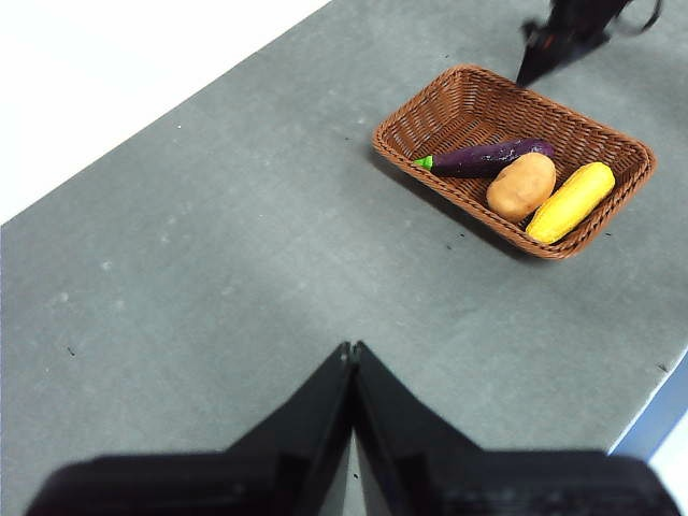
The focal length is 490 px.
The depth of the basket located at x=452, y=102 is 69.7 cm.
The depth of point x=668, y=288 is 52.7 cm.
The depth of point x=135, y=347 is 59.0 cm.
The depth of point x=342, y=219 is 64.4 cm.
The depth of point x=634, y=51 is 72.9 cm.
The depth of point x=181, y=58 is 78.5 cm.
